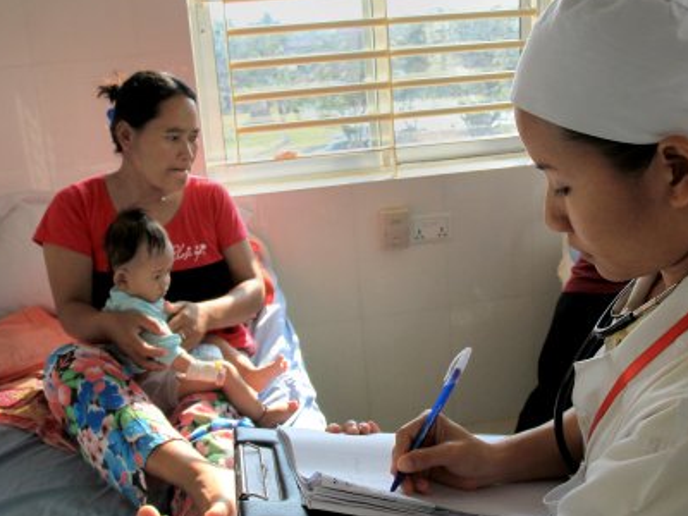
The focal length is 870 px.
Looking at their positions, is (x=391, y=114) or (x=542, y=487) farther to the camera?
(x=391, y=114)

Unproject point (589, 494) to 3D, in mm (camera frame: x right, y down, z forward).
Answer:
(234, 226, 830)

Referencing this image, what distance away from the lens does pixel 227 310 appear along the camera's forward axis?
6.83 ft

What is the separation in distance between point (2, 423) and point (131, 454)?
18.9 inches

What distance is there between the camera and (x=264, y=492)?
104 centimetres

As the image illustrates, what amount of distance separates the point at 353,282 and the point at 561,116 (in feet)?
6.41

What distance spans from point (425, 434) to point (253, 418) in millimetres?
800

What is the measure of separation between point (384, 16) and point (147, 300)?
1282 mm

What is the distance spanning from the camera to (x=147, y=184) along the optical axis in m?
2.13

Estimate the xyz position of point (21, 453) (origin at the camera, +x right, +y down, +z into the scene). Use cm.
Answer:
(-65, 39, 181)

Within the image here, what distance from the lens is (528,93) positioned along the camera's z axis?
92 centimetres

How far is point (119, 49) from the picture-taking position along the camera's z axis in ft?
8.46

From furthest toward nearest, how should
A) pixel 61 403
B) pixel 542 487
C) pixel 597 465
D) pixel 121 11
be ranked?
pixel 121 11, pixel 61 403, pixel 542 487, pixel 597 465

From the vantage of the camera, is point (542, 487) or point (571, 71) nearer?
point (571, 71)

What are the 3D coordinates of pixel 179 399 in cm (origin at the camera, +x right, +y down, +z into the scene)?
(-35, 30, 189)

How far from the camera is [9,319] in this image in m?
2.39

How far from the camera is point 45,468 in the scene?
1743 millimetres

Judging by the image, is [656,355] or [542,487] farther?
[542,487]

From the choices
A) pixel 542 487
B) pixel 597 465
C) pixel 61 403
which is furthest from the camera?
pixel 61 403

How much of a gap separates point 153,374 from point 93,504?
0.36 meters

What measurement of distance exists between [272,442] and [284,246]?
1594 millimetres

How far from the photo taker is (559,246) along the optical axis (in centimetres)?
289

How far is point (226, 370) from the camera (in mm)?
1856
